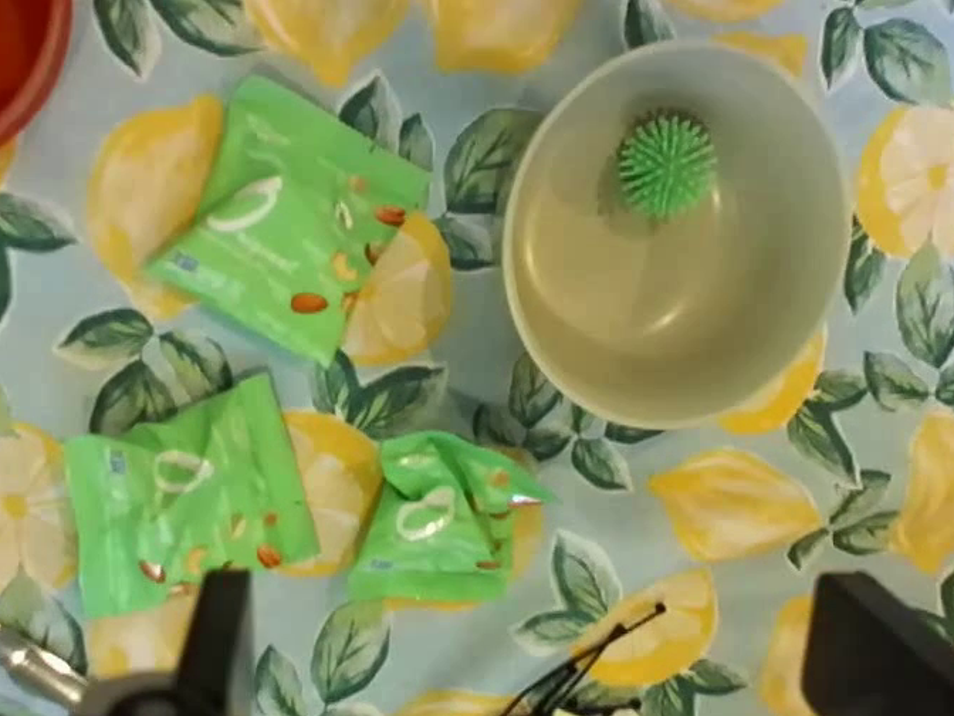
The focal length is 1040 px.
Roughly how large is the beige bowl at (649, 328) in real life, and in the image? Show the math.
Real span ≈ 14.4 cm
Edges: (659, 425), (694, 41)
Span in pixels = √((694 - 659)² + (425 - 41)²) = 386 px
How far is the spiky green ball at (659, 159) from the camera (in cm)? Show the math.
Real span ≈ 4.1 cm
Edges: (639, 122), (687, 209)
Span in pixels = √((687 - 639)² + (209 - 122)²) = 99 px
Depth = focal length · real span / span in pixels = 1040 · 4.1 / 99 = 43.1 cm
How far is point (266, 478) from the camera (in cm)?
44.4
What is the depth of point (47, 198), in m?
0.404
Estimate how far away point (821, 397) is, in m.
0.503
